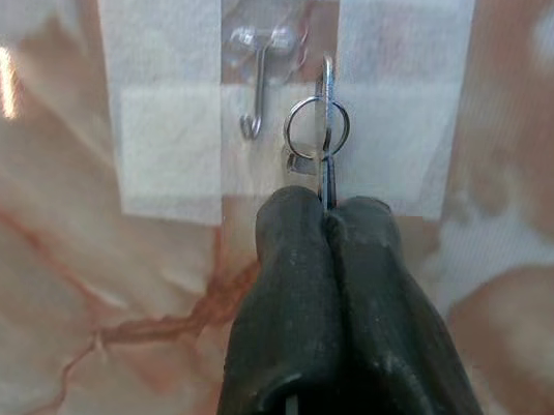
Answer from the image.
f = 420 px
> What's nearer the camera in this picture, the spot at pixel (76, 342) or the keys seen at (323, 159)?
the keys seen at (323, 159)
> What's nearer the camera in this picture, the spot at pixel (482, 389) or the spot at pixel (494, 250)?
the spot at pixel (494, 250)
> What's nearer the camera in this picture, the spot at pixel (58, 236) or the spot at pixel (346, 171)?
the spot at pixel (346, 171)
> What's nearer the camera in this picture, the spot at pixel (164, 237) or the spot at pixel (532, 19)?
the spot at pixel (532, 19)
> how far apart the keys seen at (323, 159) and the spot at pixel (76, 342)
0.125 m
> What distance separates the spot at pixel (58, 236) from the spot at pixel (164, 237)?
0.039 m
